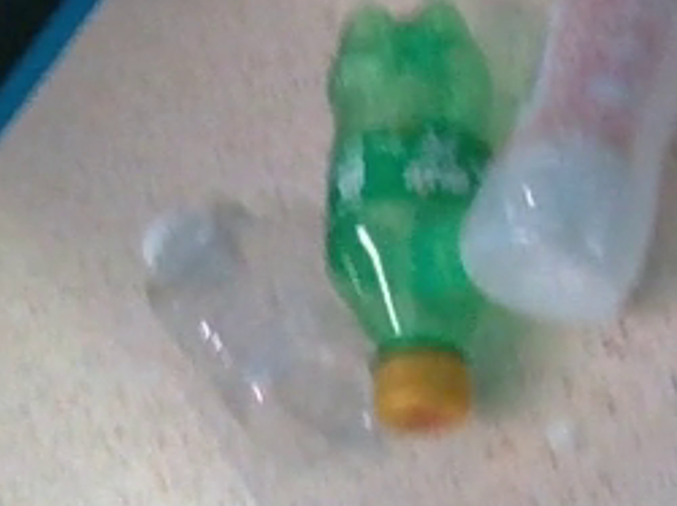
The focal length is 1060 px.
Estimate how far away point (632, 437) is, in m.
0.317
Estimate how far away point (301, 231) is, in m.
0.449
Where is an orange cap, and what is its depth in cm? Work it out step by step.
Pixel: (423, 393)
Edges: (375, 392), (469, 392)
Size in pixels = 469 - 375 = 94 px
True size ≈ 2.9 cm
Depth = focal length * true size / size in pixels = 1060 * 2.9 / 94 = 32.7 cm
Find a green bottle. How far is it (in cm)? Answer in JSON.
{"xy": [412, 87], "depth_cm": 36.9}
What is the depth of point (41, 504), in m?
0.468
